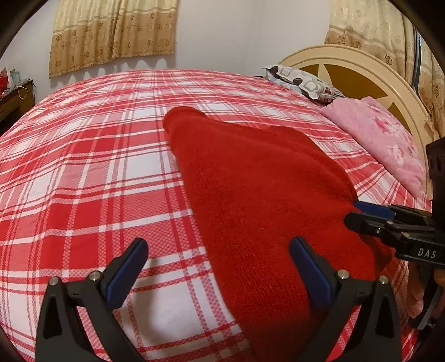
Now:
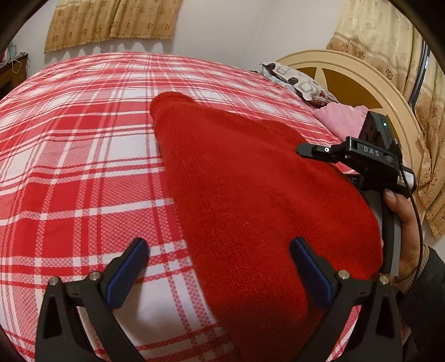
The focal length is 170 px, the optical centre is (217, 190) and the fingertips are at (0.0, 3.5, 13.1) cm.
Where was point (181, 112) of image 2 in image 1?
[194, 125]
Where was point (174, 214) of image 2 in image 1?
[191, 224]
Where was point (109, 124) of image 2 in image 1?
[123, 145]
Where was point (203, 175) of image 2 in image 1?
[221, 184]
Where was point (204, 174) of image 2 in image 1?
[222, 184]
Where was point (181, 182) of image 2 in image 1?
[200, 192]
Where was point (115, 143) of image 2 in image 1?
[130, 163]
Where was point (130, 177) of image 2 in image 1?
[147, 193]
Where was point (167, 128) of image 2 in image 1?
[183, 142]
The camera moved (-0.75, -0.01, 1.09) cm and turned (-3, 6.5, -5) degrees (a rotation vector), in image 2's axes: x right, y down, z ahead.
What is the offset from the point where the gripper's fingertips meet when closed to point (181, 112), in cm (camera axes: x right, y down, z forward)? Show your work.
Same point in image 1: (194, 125)
Lens distortion: small
Corrected for the turn = (194, 125) rotated by (3, -6.5, 5) degrees = (180, 110)
Shift in y = 110 - 112 = -2 px, too small to triangulate
Depth: about 15.4 cm
Right of the camera: about -3.6 cm
Down from the camera: about -7.7 cm
From the fingertips = (right, down, depth) - fingertips = (-3.6, -7.7, 15.4) - (0.0, 3.5, 13.1) = (-3.6, -11.2, 2.3) cm
If I closed now, would that point be between the fingertips? no
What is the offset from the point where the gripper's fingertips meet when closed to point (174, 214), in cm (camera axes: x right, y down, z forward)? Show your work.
Same point in image 1: (191, 224)
Lens distortion: small
Corrected for the turn = (191, 224) rotated by (3, -6.5, 5) degrees = (169, 212)
Shift in x = 169 - 174 = -5 px, too small to triangulate
Depth: about 13.5 cm
Right of the camera = (x - centre x) * depth / focal length = (174 - 217) * 13.5 / 170 = -3.4 cm
Down from the camera = (y - centre y) * depth / focal length = (214 - 190) * 13.5 / 170 = 1.9 cm
From the fingertips = (right, down, depth) - fingertips = (-3.4, 1.9, 13.5) - (0.0, 3.5, 13.1) = (-3.4, -1.6, 0.4) cm
If I closed now, would that point be between the fingertips? maybe
